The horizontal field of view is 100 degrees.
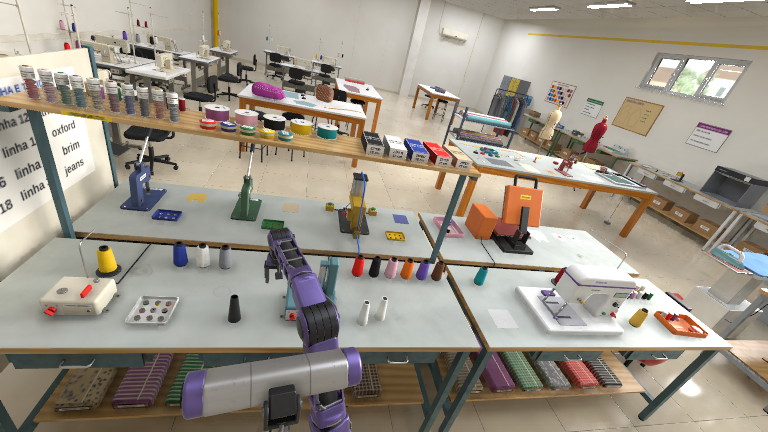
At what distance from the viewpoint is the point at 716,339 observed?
2.012 meters

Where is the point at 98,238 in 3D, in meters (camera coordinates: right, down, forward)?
(-1.480, 0.117, 1.678)

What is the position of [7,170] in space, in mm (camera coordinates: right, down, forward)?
(-1529, -185, 1314)

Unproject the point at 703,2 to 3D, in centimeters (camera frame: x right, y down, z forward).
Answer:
(550.5, -367.8, 557.7)

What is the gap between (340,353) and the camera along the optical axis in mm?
640

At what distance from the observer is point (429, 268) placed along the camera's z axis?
1995 mm

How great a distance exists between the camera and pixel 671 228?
6.464 meters

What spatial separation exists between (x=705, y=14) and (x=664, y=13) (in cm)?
80.3

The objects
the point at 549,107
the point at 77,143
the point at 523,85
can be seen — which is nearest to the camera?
the point at 77,143

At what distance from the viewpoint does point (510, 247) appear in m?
2.399

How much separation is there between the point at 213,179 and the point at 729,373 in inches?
230.98

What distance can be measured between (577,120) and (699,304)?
741.9cm

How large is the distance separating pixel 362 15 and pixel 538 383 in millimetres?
13986

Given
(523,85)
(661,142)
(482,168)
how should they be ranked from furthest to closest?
(523,85) > (661,142) > (482,168)

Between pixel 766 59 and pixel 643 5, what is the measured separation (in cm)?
243.2

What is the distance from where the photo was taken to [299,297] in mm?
805

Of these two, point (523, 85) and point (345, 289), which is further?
point (523, 85)

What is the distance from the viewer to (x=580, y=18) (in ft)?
32.020

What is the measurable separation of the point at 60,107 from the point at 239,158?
3766 mm

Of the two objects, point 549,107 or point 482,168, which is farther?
point 549,107

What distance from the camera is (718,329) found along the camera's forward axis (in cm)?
341.4

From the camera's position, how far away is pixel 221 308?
1401 millimetres

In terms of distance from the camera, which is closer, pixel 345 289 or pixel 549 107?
pixel 345 289
